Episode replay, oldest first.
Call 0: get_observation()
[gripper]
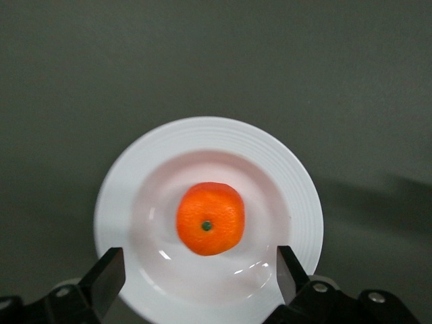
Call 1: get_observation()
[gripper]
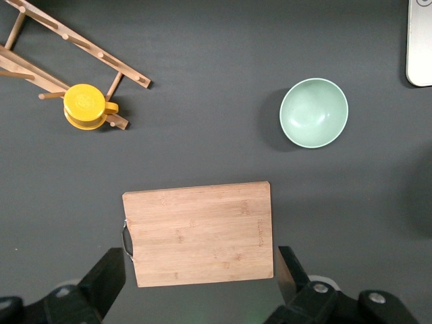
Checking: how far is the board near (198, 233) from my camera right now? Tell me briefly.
Close to 60.7 centimeters.
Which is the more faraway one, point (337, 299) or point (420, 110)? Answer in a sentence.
Point (420, 110), it's more distant.
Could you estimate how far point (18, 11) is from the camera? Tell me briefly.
Maybe 52.3 centimeters.
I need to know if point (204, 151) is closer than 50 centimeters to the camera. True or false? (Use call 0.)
True.
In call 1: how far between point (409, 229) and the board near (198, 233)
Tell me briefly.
Close to 50.1 centimeters.
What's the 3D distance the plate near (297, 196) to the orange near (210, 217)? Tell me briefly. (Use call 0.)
About 8.7 centimeters apart.
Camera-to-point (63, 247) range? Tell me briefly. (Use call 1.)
Around 62.8 centimeters.
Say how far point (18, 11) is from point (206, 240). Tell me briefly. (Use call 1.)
Roughly 61.5 centimeters in a straight line.
